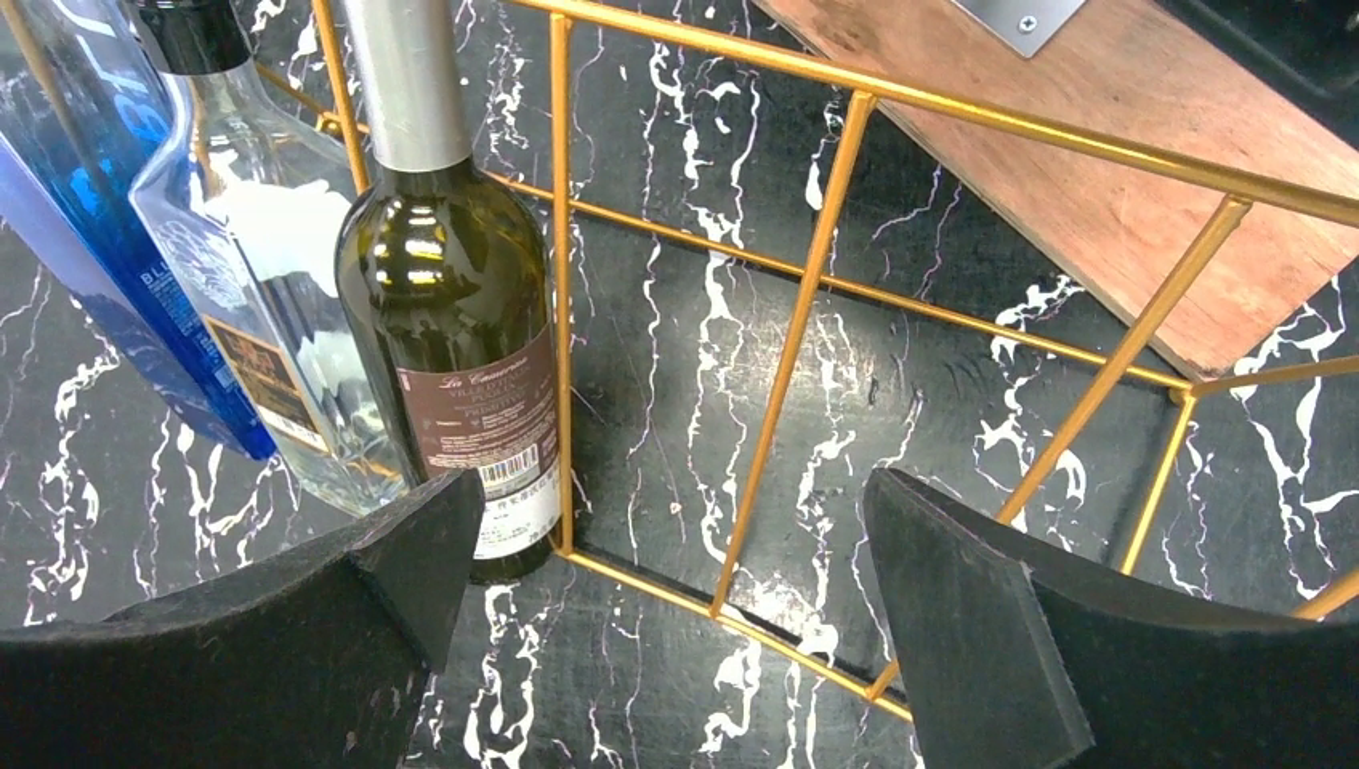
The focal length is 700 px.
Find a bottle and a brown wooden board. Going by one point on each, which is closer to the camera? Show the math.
Bottle: pixel (441, 255), depth ≈ 21.9 cm
Brown wooden board: pixel (1130, 79), depth ≈ 33.2 cm
Depths: 21.9 < 33.2
Closer to the camera: bottle
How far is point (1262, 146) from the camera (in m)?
0.318
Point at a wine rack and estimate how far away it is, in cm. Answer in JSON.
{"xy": [1242, 188], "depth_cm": 14.9}
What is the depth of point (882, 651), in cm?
35.2
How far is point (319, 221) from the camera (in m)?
0.264
